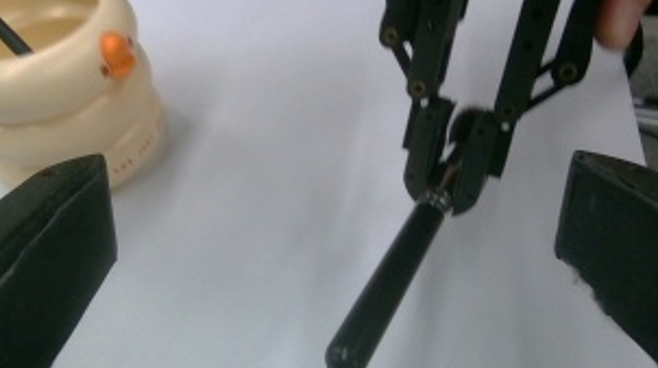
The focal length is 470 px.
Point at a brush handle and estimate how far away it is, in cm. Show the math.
Location: (360, 334)
Endpoints: (369, 282), (402, 300)
Apparent size = sqrt((402 - 369)^2 + (300 - 282)^2) = 38 px
Physical size ≈ 1.1 cm
Depth = focal length * physical size / apparent size = 470 * 1.1 / 38 = 13.6 cm
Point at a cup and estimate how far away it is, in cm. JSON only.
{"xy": [57, 103], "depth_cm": 21.5}
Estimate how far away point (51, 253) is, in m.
0.070
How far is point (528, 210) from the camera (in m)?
0.264
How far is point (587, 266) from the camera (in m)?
0.085
